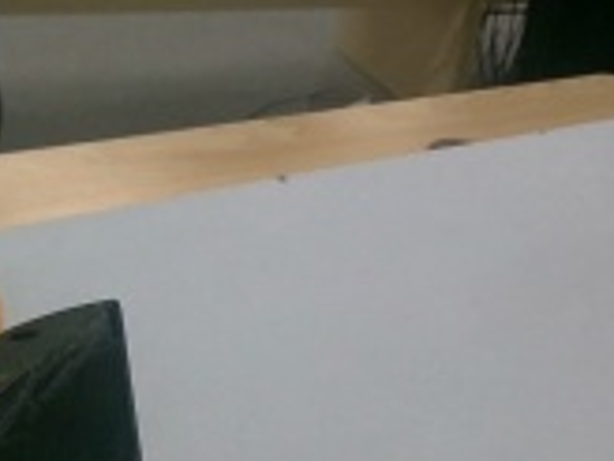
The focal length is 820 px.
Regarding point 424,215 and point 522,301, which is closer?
point 522,301

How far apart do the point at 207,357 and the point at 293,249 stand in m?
0.088

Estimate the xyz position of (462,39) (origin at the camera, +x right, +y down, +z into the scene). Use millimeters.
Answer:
(370, -449, 1935)

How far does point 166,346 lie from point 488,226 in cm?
19.1

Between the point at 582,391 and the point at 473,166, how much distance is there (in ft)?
0.635

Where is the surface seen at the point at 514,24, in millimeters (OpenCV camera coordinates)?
(491, -484, 1912)

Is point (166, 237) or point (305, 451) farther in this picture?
point (166, 237)

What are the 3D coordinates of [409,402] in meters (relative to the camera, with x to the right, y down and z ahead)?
(0.042, 0.069, 0.321)

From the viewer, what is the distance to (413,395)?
32.4 centimetres

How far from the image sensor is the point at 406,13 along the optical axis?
2.060 m

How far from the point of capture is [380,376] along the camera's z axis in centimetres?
33.3

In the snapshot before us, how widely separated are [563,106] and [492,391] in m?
0.375

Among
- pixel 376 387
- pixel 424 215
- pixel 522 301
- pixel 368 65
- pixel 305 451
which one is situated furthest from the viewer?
pixel 368 65

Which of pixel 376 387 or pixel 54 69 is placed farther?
pixel 54 69

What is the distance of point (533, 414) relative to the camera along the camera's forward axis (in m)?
0.321

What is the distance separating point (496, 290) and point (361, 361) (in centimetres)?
9.0

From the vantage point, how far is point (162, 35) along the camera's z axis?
2.368 metres

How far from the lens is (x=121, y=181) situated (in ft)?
1.565

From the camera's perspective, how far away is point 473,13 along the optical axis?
1.900 metres

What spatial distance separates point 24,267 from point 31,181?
108mm

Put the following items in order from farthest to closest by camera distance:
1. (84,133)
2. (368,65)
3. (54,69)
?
(368,65) > (54,69) > (84,133)

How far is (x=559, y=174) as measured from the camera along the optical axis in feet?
1.640

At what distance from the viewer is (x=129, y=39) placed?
7.600 feet
